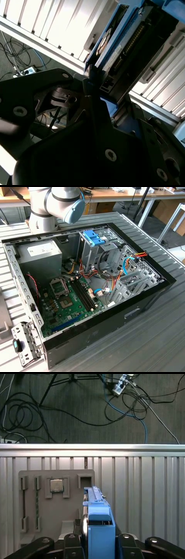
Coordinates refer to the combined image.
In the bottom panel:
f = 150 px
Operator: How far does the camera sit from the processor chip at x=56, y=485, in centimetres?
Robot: 40.3 cm
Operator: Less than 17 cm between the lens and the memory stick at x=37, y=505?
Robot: no
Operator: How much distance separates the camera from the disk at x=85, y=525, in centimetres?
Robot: 12.2 cm
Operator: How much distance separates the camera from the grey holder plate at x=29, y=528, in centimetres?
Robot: 40.0 cm
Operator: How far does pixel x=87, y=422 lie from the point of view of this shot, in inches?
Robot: 51.0 in
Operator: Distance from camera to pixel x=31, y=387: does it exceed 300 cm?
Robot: no
